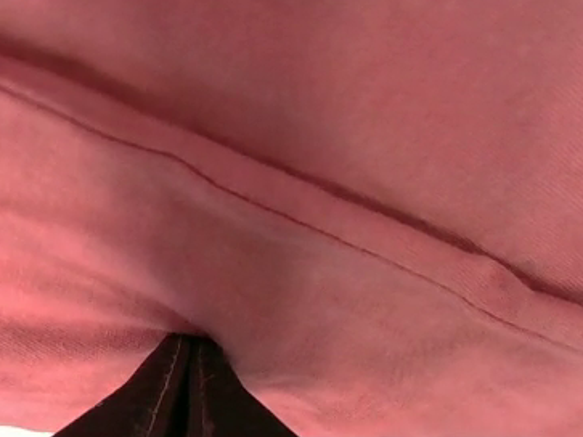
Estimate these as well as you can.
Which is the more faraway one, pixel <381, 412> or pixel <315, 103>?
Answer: pixel <381, 412>
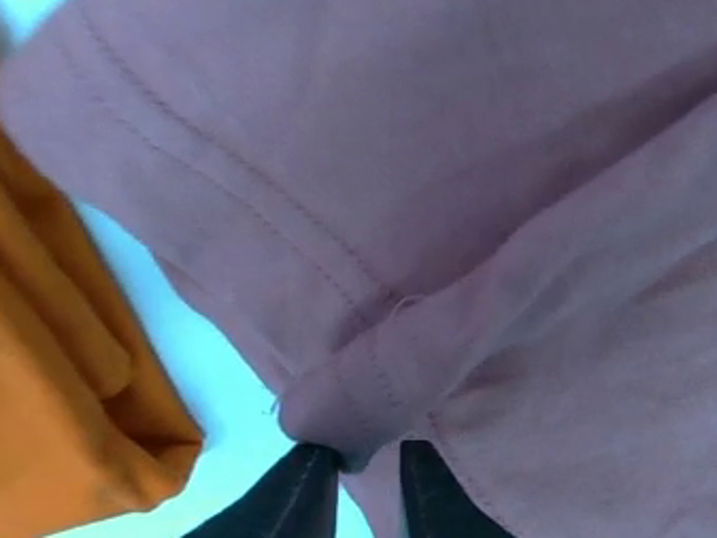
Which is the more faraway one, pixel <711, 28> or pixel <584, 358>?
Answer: pixel <584, 358>
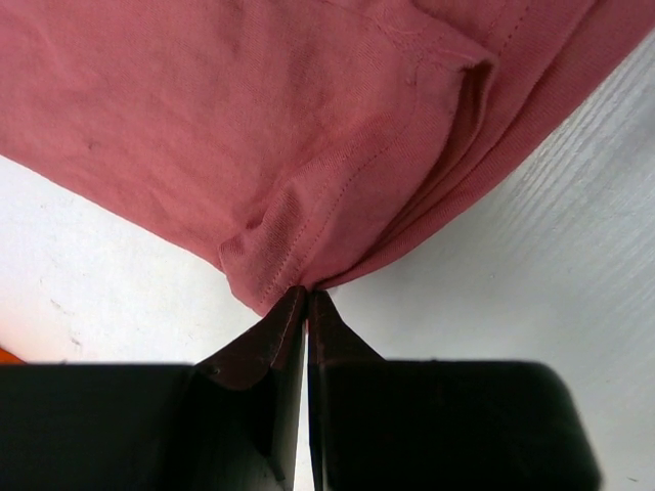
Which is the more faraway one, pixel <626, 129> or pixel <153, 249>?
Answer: pixel <153, 249>
